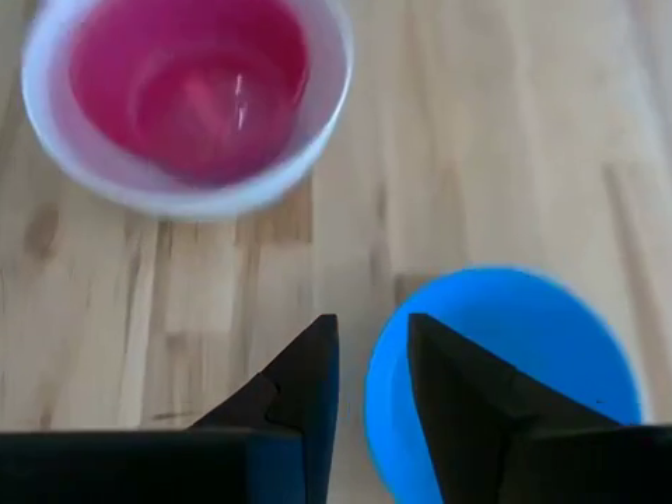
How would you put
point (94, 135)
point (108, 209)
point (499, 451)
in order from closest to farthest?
point (499, 451)
point (94, 135)
point (108, 209)

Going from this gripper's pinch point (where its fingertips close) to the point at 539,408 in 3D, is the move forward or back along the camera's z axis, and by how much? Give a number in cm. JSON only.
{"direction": "back", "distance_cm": 4.7}

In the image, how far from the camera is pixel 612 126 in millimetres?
298

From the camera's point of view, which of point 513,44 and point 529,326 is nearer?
point 529,326

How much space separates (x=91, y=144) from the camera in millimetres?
217

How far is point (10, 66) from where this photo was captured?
29.0cm

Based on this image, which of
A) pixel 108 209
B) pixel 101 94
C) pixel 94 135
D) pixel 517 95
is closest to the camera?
pixel 94 135

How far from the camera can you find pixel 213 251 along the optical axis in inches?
10.21

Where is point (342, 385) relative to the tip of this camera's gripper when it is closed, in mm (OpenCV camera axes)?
(-6, 52, 132)

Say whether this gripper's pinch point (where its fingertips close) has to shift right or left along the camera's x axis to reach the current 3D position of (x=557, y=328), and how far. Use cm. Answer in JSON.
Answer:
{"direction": "right", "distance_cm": 10.1}

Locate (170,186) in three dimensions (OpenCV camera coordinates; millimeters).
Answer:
(-77, -30, 210)

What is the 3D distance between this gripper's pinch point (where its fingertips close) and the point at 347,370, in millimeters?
141

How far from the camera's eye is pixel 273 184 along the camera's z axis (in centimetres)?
21.8

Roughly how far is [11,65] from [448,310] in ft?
1.033

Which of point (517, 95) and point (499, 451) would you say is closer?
point (499, 451)

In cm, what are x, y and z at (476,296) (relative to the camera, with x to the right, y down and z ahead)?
(7.2, 2.2, 23.3)

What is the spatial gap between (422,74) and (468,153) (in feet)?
0.209

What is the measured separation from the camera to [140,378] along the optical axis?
0.777ft

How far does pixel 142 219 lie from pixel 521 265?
0.731 feet

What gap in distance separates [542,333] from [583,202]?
0.317 feet

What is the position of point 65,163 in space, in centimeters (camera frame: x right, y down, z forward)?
(-12.4, -4.1, 20.5)

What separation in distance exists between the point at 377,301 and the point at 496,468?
19.3 cm

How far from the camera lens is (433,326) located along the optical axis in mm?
96

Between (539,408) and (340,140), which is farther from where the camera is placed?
(340,140)

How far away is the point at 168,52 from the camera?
0.271 metres

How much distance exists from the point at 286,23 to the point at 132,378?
0.209 metres

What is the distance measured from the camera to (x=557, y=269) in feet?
0.873
